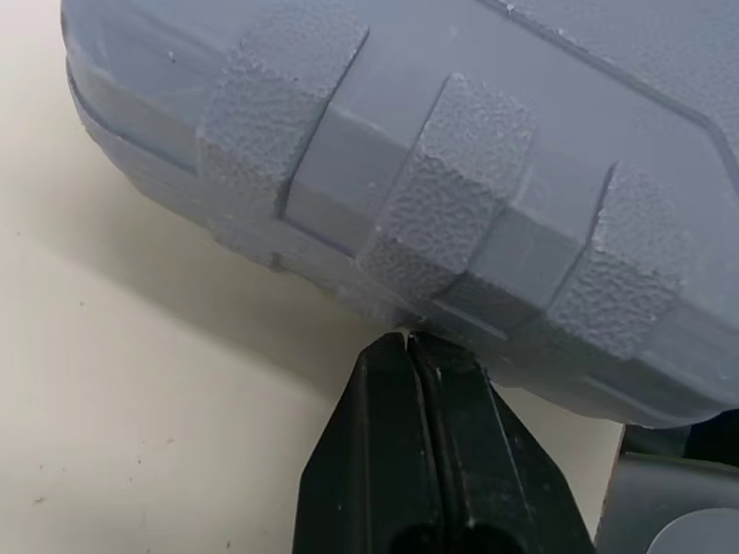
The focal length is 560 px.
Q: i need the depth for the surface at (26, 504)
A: 8.7 centimetres
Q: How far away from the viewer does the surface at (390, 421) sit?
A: 6.3 centimetres
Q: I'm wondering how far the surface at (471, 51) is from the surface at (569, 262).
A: 2.7 centimetres
